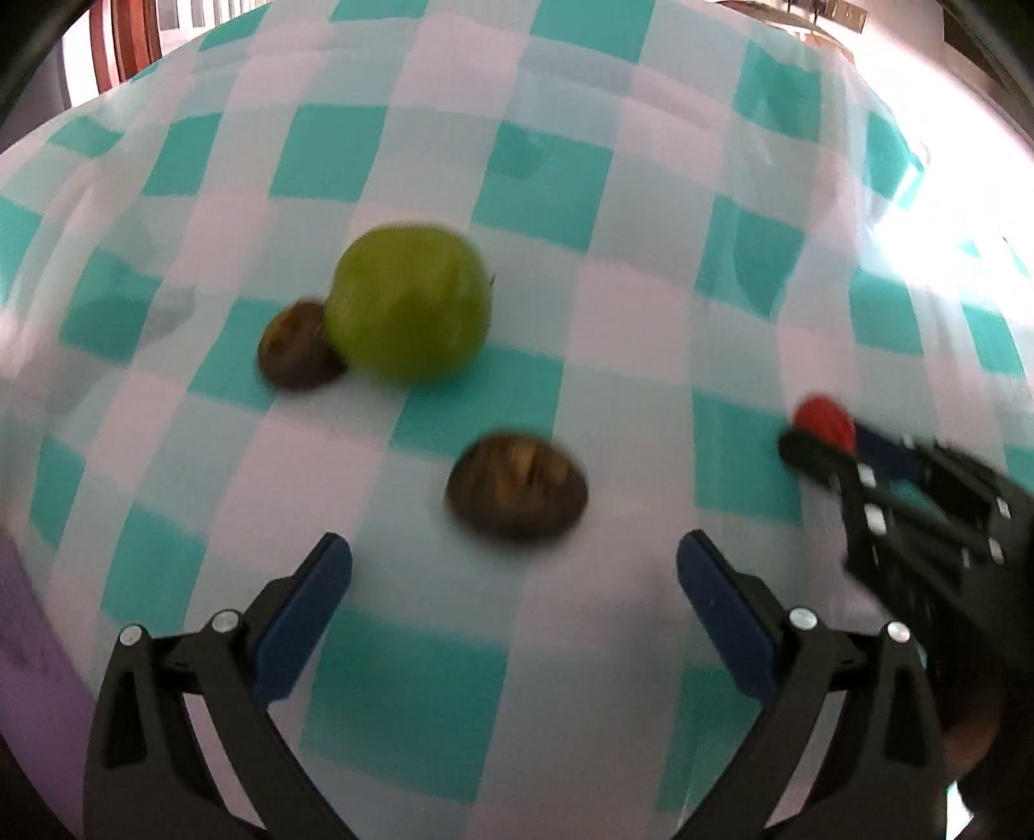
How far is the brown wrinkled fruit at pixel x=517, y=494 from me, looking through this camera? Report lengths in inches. 4.3in from the camera.
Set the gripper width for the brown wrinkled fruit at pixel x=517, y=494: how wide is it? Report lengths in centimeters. It measures about 4.2cm.
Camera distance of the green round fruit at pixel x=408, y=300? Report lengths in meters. The depth is 0.109m.
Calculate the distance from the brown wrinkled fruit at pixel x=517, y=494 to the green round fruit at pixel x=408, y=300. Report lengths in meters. Close to 0.064m.
